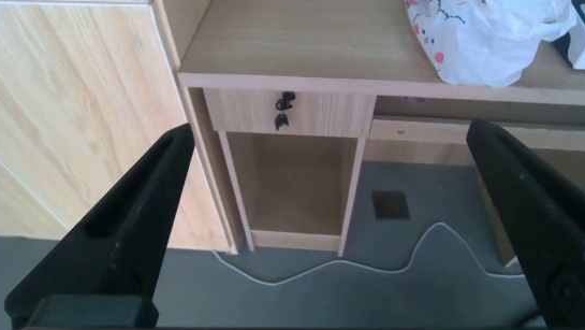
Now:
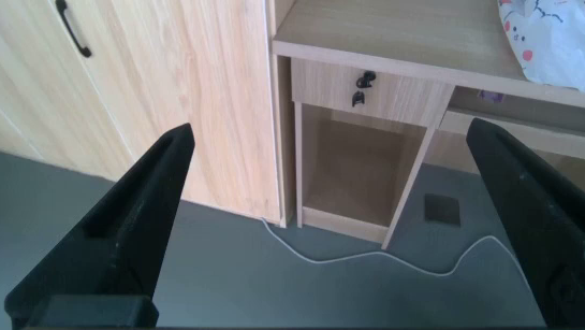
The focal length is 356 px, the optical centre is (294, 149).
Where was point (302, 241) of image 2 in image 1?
[256, 264]
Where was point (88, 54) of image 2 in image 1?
out of view
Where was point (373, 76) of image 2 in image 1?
[292, 97]
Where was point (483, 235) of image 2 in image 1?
[432, 223]
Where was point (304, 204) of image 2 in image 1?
[252, 228]
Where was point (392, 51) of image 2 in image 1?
[307, 67]
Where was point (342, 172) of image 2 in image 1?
[287, 186]
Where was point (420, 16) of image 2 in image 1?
[332, 25]
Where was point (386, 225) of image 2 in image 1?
[338, 233]
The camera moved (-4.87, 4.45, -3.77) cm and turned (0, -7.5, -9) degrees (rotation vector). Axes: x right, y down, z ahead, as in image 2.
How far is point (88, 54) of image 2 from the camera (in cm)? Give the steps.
In image 1: out of view, so can't triangulate
Estimated depth ≈ 70.9 cm
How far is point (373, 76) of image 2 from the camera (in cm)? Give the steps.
In image 1: (292, 97)
Lens distortion: small
With the camera's turn undone = (292, 97) rotated by (0, 7.5, 9) degrees = (347, 101)
Parallax in x = 347 − 373 = -26 px
Pixels from centre = 347 − 294 = 53 px
Depth = (focal length × move right − pixels from centre × move ahead) / parallax = (356 × (-4.87) − 53 × (-3.77)) / (-26) = (-1733.72 − (-199.81)) / (-26) = -1533.91 / (-26) = 59.0 cm
